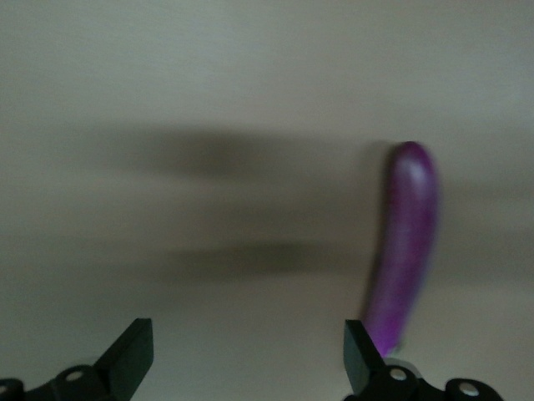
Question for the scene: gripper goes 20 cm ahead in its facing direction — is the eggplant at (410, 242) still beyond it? Nope
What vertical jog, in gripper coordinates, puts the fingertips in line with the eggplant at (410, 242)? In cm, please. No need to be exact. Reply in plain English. The gripper's vertical error to the eggplant at (410, 242), expressed in its own frame, is 2 cm up.
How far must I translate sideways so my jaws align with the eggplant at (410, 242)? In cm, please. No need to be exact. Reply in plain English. Laterally, the eggplant at (410, 242) lies away from the gripper tips by 12 cm right.
